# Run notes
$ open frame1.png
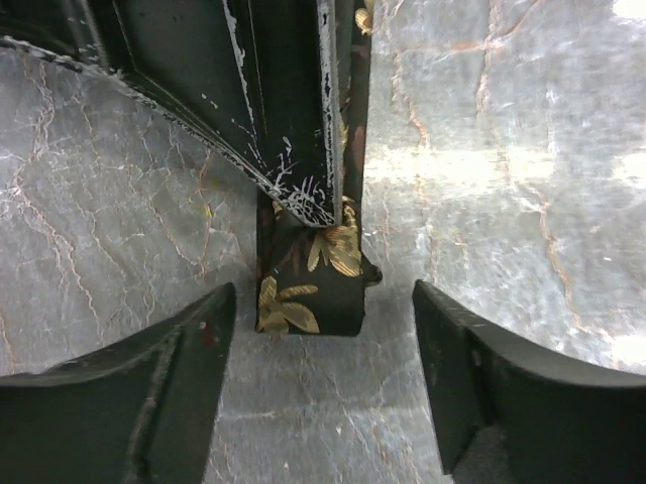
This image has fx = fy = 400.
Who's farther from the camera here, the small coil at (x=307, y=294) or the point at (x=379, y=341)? the point at (x=379, y=341)
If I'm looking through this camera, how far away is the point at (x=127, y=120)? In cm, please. 15.7 centimeters
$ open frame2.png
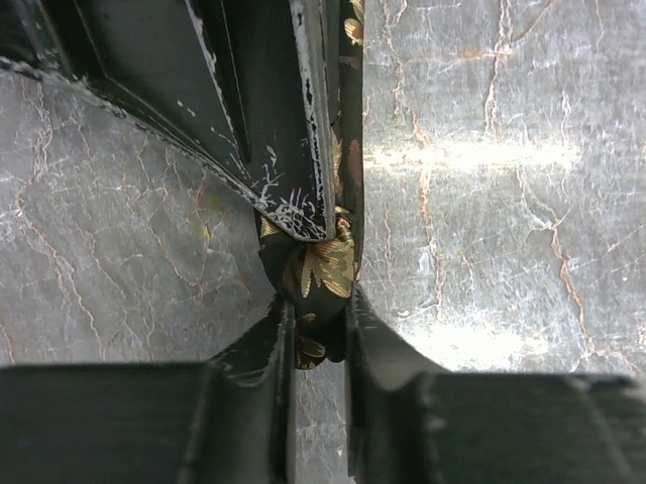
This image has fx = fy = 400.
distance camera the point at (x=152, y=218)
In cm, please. 15.6 centimeters
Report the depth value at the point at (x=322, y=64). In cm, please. 9.3 centimeters
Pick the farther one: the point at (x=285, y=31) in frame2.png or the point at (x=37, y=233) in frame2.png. the point at (x=37, y=233) in frame2.png
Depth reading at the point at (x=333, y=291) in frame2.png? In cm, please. 12.7 centimeters
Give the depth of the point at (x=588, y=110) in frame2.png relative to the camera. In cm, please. 15.0 centimeters
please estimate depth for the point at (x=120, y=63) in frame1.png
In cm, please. 10.4 centimeters
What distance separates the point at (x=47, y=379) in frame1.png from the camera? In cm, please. 6.4 centimeters
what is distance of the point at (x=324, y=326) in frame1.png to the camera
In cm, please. 13.7 centimeters
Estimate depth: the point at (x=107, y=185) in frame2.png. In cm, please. 15.6 centimeters
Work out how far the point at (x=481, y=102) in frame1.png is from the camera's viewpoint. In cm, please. 16.0 centimeters
